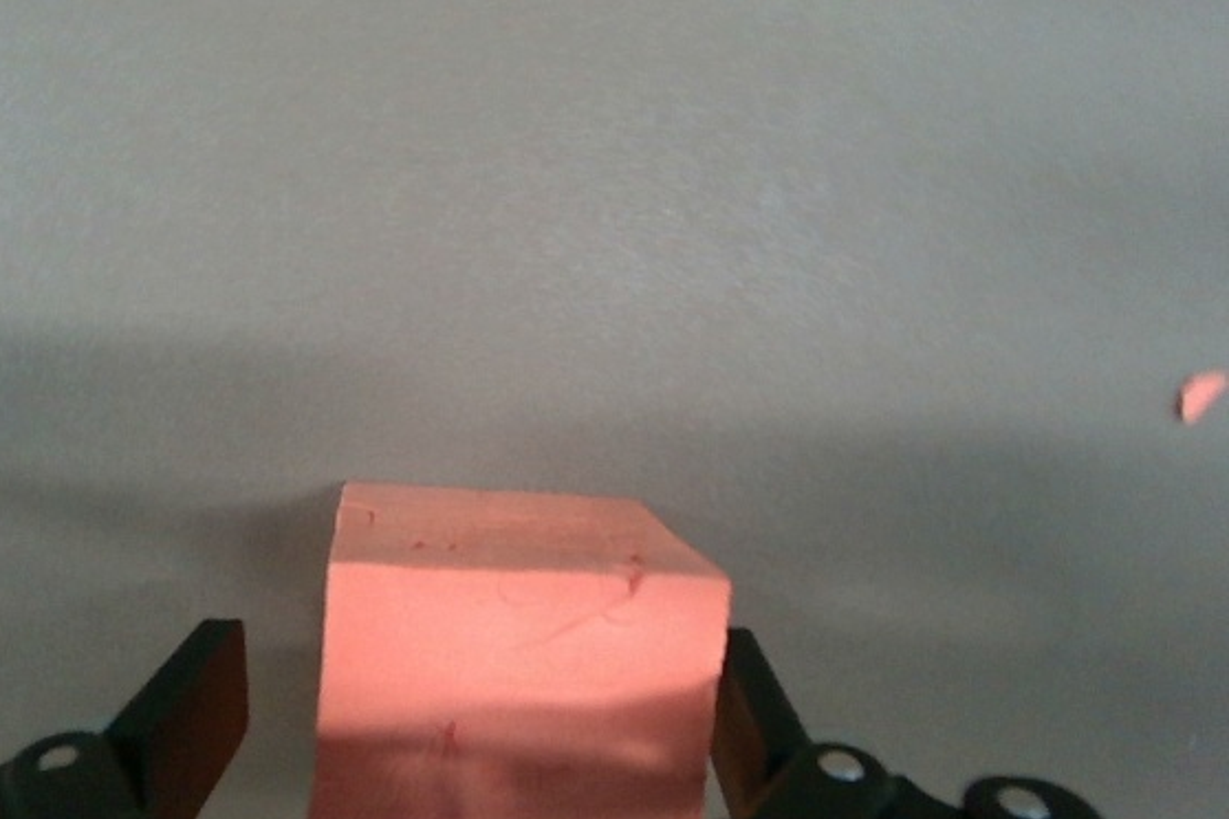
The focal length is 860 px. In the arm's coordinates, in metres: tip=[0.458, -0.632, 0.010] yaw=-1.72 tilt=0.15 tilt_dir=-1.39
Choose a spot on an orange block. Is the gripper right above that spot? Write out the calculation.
Orange block: pixel (514, 668)
Spot straight below the gripper: (477, 682)
Offset right in the picture ≈ 0.002 m
Offset up in the picture ≈ 0.020 m
Picture right, in the arm's axes = (cos(yaw), sin(yaw)) = (cos(-1.72), sin(-1.72)) = (-0.149, -0.989)
Picture up, in the arm's axes = (-sin(yaw), cos(yaw)) = (0.989, -0.149)
Move = offset right × picture right + offset up × picture up = 0.002 × (-0.149, -0.989) + 0.020 × (0.989, -0.149) = (0.019, -0.005) m
New position = tip + move = (0.458, -0.632) + (0.019, -0.005) = (0.477, -0.637) m
Distance to move = √(0.019² + (-0.005)²) = 0.01965 m
Lined up (within 0.02 m)? 0.01965 < 0.02, so yes
